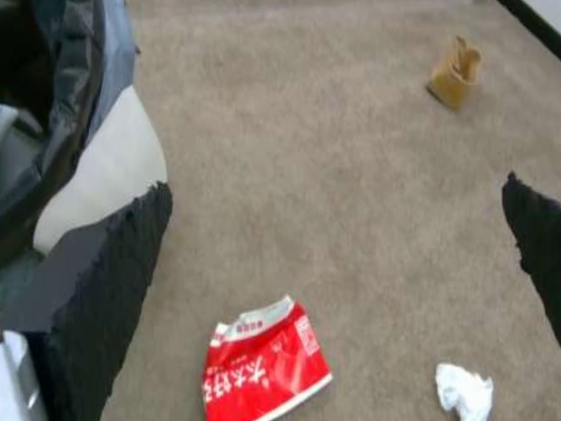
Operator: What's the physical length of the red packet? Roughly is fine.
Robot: 153 millimeters
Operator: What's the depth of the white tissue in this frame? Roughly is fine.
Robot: 540 millimeters
